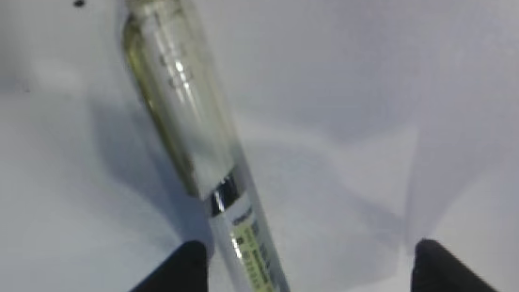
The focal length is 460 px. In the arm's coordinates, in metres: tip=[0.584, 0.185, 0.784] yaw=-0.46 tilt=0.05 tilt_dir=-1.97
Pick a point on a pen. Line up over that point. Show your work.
Pen: pixel (167, 58)
Going straight down, the gripper lands at: (309, 255)
Gap right in the picture ≈ -0.031 m
Gap up in the picture ≈ 0.056 m
Picture right, in the arm's axes = (cos(yaw), sin(yaw)) = (cos(-0.46), sin(-0.46)) = (0.896, -0.444)
Picture up, in the arm's axes = (-sin(yaw), cos(yaw)) = (0.444, 0.896)
Move = gap right × picture right + gap up × picture up = -0.031 × (0.896, -0.444) + 0.056 × (0.444, 0.896) = (-0.003, 0.064) m
Goal = tip + move = (0.584, 0.185) + (-0.003, 0.064) = (0.581, 0.249) m
Length of the move = √((-0.003)² + 0.064²) = 0.064 m
Lined up already (within 0.02 m)? 0.064 ≥ 0.02, so no
